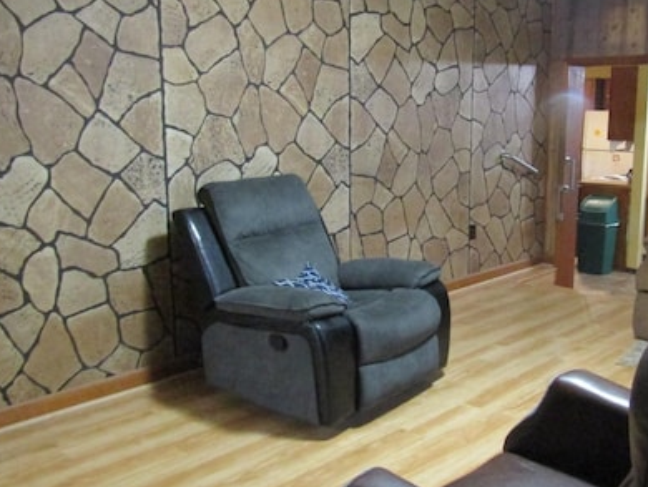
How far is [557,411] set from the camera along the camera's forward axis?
191 cm

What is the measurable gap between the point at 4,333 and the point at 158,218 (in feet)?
2.89

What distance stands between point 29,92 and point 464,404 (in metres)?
2.44

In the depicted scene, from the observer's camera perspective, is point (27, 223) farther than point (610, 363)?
No

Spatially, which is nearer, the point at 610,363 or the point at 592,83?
the point at 610,363

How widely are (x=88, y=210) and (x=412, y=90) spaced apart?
2429mm

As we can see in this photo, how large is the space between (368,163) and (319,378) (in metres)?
2.03

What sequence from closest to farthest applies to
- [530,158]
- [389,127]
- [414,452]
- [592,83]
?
[414,452] < [389,127] < [530,158] < [592,83]

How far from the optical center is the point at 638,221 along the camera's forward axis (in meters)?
6.34

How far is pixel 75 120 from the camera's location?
11.4 ft

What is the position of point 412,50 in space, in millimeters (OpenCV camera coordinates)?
(612, -1322, 4982)

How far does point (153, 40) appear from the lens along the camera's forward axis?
368 cm

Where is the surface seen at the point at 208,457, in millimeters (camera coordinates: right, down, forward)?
(-465, 876, 3079)

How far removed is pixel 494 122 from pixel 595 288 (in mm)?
1607

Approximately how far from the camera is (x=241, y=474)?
2934 mm

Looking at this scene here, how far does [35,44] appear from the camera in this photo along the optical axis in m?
3.32

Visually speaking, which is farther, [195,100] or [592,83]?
[592,83]

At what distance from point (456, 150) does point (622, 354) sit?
200 cm

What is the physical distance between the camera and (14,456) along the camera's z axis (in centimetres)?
315

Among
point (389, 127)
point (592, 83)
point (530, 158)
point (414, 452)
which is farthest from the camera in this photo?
point (592, 83)

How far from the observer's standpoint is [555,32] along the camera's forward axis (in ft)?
20.1

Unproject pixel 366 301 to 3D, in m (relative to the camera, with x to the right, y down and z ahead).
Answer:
(0.22, 0.29, 3.69)

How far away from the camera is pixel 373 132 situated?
480 cm
